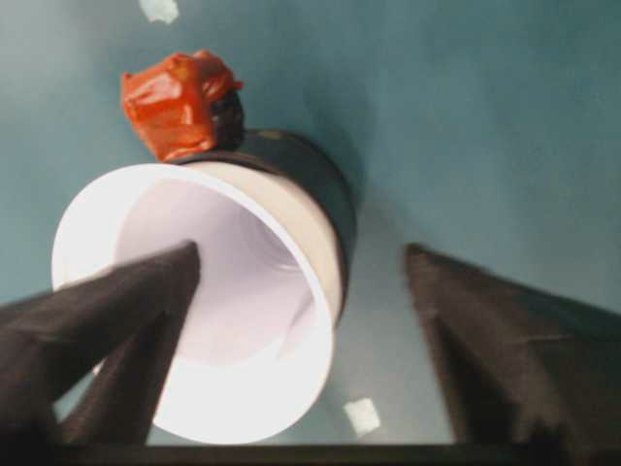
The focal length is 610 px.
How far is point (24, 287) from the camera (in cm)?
26.4
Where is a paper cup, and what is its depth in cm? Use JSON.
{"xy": [253, 358], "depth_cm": 19.5}
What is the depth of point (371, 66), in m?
0.217
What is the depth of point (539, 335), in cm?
6.9
